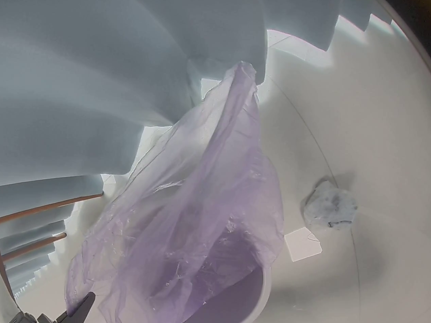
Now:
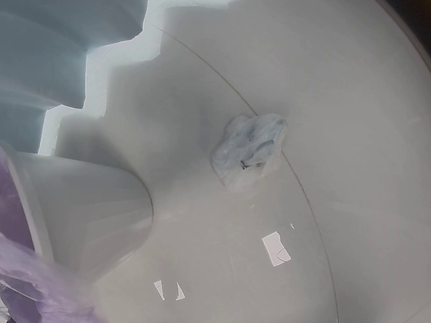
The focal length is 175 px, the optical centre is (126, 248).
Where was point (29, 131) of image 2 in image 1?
[130, 146]
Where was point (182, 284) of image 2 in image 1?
hidden
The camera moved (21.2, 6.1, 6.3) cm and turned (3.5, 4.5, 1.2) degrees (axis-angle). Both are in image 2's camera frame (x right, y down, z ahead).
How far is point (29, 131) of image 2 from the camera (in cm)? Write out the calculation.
Match in image 1: (130, 146)
Lens distortion: too large to triangulate
Estimated depth ≈ 34.8 cm
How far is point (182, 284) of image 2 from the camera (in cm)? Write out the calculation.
Match in image 1: hidden, so can't triangulate
Estimated depth ≈ 32.8 cm
